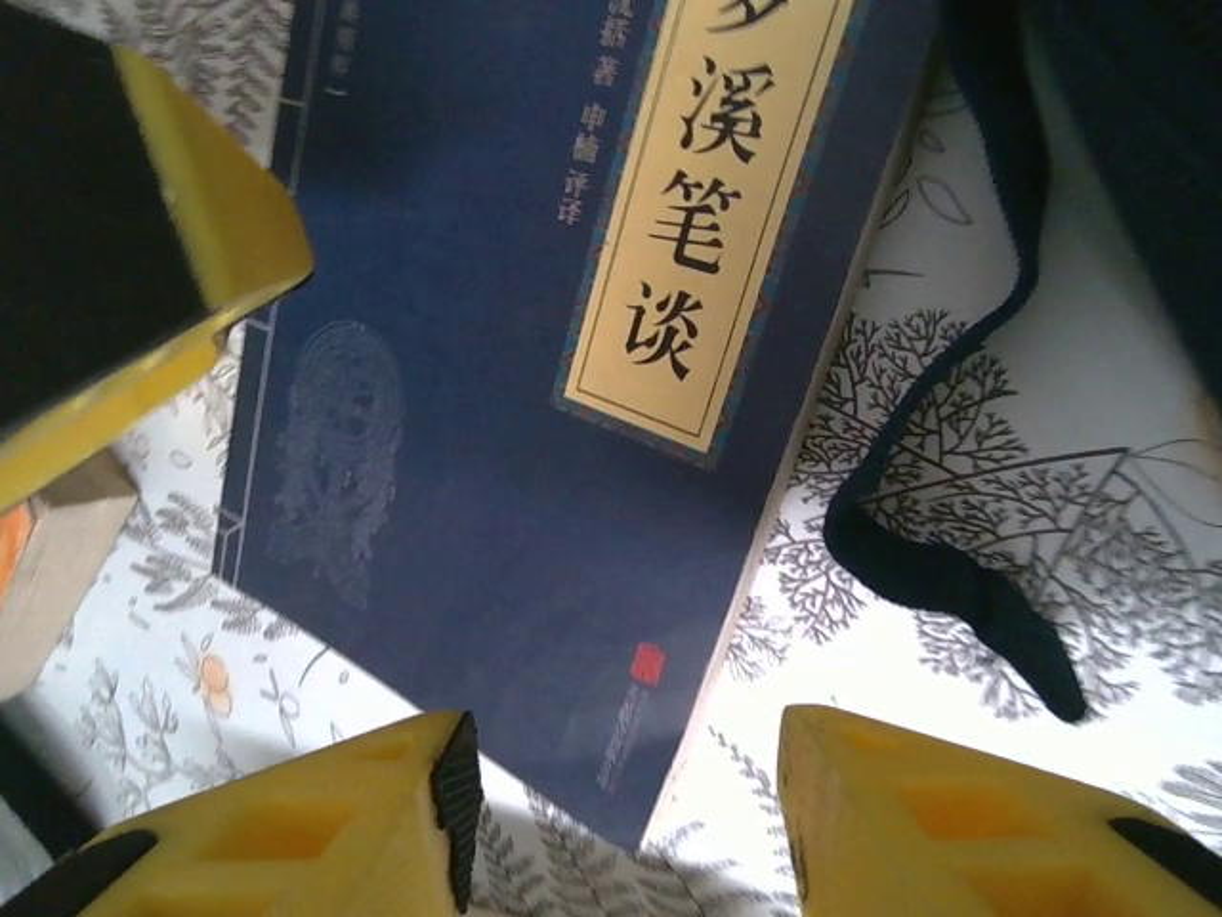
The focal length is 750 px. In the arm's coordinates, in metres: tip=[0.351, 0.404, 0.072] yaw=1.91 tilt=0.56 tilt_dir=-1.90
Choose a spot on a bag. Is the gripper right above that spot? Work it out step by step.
Bag: pixel (1135, 62)
Where the gripper would land: (732, 634)
Gap right in the image ~ 0.056 m
Gap up in the image ~ 0.086 m
Image right, in the arm's axes = (cos(yaw), sin(yaw)) = (cos(1.91), sin(1.91)) = (-0.333, 0.943)
Image up, in the arm's axes = (-sin(yaw), cos(yaw)) = (-0.943, -0.333)
Move = gap right * image right + gap up * image up = 0.056 * (-0.333, 0.943) + 0.086 * (-0.943, -0.333) = (-0.100, 0.024) m
New position = tip + move = (0.351, 0.404) + (-0.100, 0.024) = (0.251, 0.428) m
Length of the move = sqrt((-0.100)**2 + 0.024**2) = 0.103 m
Lined up (within 0.02 m)? 0.103 >= 0.02, so no
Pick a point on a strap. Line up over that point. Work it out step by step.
Strap: pixel (936, 577)
Where the gripper would land: (732, 634)
Gap right in the image ~ 0.033 m
Gap up in the image ~ 0.012 m
Image right, in the arm's axes = (cos(yaw), sin(yaw)) = (cos(1.91), sin(1.91)) = (-0.333, 0.943)
Image up, in the arm's axes = (-sin(yaw), cos(yaw)) = (-0.943, -0.333)
Move = gap right * image right + gap up * image up = 0.033 * (-0.333, 0.943) + 0.012 * (-0.943, -0.333) = (-0.022, 0.027) m
New position = tip + move = (0.351, 0.404) + (-0.022, 0.027) = (0.329, 0.431) m
Length of the move = sqrt((-0.022)**2 + 0.027**2) = 0.035 m
Lined up before moving (within 0.02 m)? 0.035 >= 0.02, so no
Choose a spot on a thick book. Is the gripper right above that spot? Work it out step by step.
Thick book: pixel (520, 428)
Where the gripper would land: (732, 634)
Gap right in the image ~ -0.041 m
Gap up in the image ~ 0.036 m
Image right, in the arm's axes = (cos(yaw), sin(yaw)) = (cos(1.91), sin(1.91)) = (-0.333, 0.943)
Image up, in the arm's axes = (-sin(yaw), cos(yaw)) = (-0.943, -0.333)
Move = gap right * image right + gap up * image up = -0.041 * (-0.333, 0.943) + 0.036 * (-0.943, -0.333) = (-0.020, -0.051) m
New position = tip + move = (0.351, 0.404) + (-0.020, -0.051) = (0.331, 0.353) m
Length of the move = sqrt((-0.020)**2 + (-0.051)**2) = 0.055 m
Lined up (within 0.02 m)? 0.055 >= 0.02, so no
